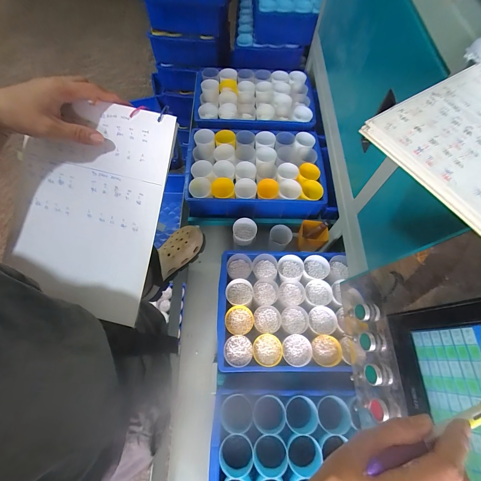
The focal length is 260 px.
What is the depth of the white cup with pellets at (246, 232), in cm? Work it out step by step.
Endpoints: (244, 217), (244, 246)
Physical size ~ 7.9 cm
Size in pixels = 246 - 217 = 29 px
Distance from the camera = focal length * physical size / size in pixels = 260 * 7.9 / 29 = 70.8 cm
